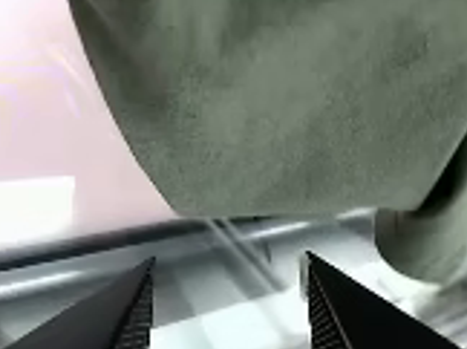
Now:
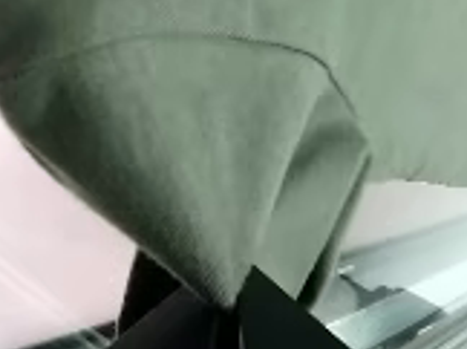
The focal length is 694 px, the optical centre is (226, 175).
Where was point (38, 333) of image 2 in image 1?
[169, 215]
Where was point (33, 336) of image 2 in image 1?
[163, 217]
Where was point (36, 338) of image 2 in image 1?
[165, 220]
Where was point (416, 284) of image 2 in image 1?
out of view
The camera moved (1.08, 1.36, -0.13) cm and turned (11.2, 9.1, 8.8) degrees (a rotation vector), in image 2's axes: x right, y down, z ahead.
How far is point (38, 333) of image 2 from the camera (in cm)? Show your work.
Match in image 1: (169, 215)
Lens distortion: small
Without the rotation = (169, 215) rotated by (-11.2, -9.1, -8.8) degrees = (70, 375)
Shift in y = 375 - 333 = 42 px
Pixels from centre = 375 - 175 = 200 px
Depth = (focal length × move down - pixels from centre × move ahead) / shift = (694 × 1.36 - 200 × (-0.13)) / 42 = (943.84 - (-26)) / 42 = 969.84 / 42 = 23.1 cm
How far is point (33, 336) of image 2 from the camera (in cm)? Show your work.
Match in image 1: (163, 217)
Lens distortion: small
Without the rotation = (163, 217) rotated by (-11.2, -9.1, -8.8) degrees = (64, 378)
Shift in y = 378 - 336 = 42 px
Pixels from centre = 378 - 175 = 203 px
Depth = (focal length × move down - pixels from centre × move ahead) / shift = (694 × 1.36 - 203 × (-0.13)) / 42 = (943.84 - (-26.39)) / 42 = 970.23 / 42 = 23.1 cm
